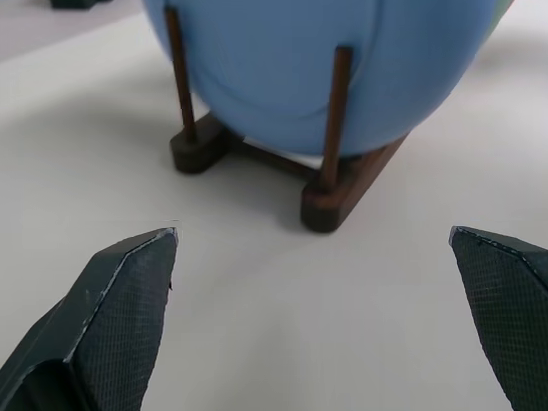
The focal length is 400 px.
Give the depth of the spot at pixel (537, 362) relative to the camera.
6.8 cm
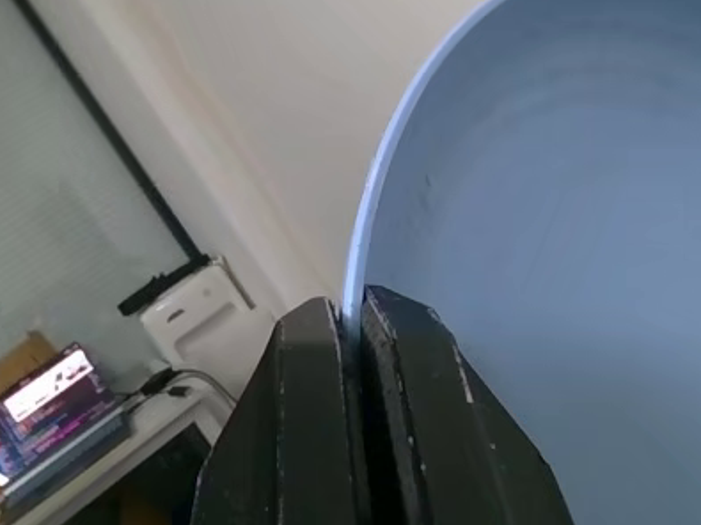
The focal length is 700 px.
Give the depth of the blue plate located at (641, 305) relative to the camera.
14.6 cm
